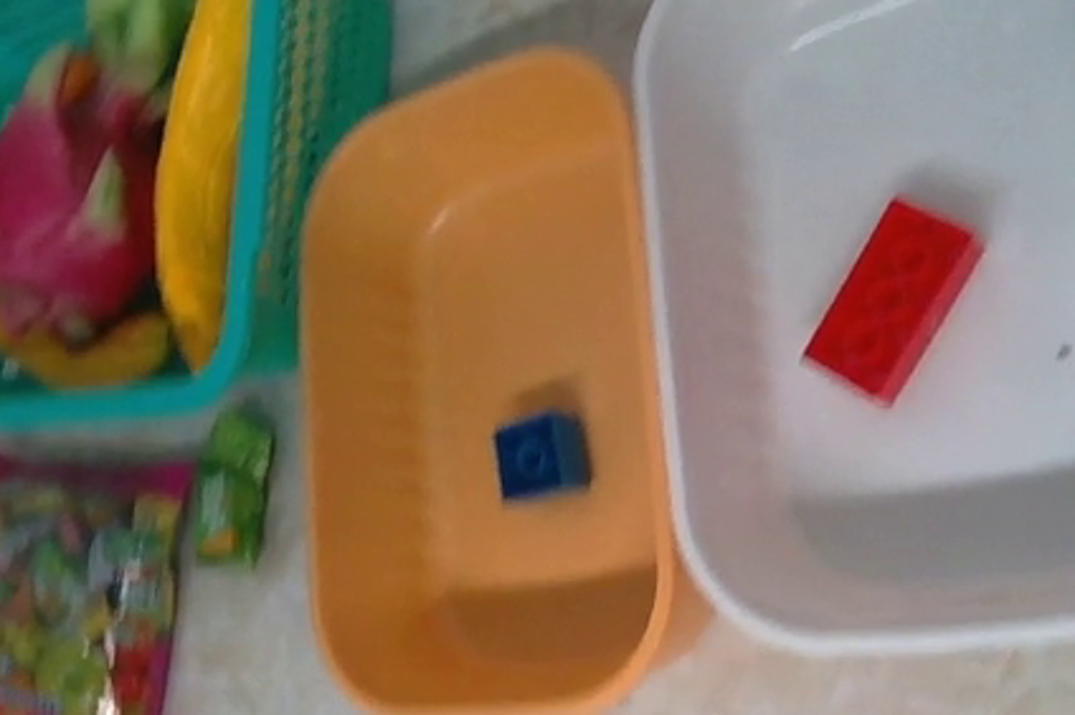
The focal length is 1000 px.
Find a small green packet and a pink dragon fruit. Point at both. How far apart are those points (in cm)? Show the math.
Small green packet: at (234, 483), depth ≈ 49.6 cm
Pink dragon fruit: at (36, 211), depth ≈ 48.4 cm
Gap in the image plane ≈ 16.3 cm
Depth gap = 49.6 - 48.4 = 1.2 cm
Distance = sqrt(gap in the image plane^2 + depth gap^2) = sqrt(16.3^2 + 1.2^2) = 16.3 cm
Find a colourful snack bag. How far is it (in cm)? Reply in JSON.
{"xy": [36, 642], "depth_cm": 51.0}
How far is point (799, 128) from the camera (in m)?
0.382
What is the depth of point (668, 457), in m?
0.326
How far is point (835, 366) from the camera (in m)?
0.342
